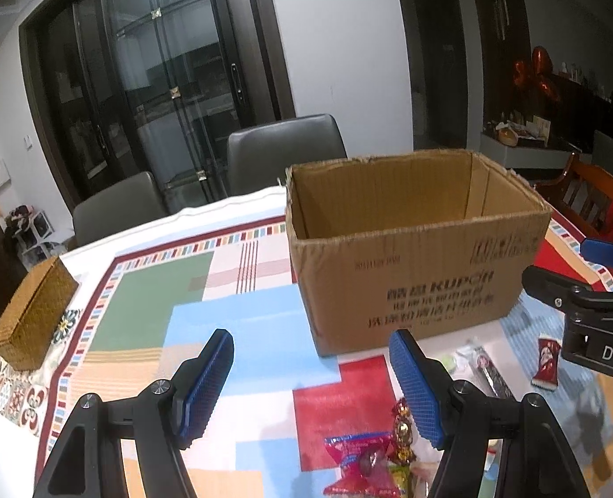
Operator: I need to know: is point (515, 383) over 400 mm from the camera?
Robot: no
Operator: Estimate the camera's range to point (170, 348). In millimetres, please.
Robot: 310
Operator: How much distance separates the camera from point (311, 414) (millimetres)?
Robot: 222
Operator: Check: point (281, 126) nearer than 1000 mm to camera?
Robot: yes
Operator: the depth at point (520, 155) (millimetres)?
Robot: 1673
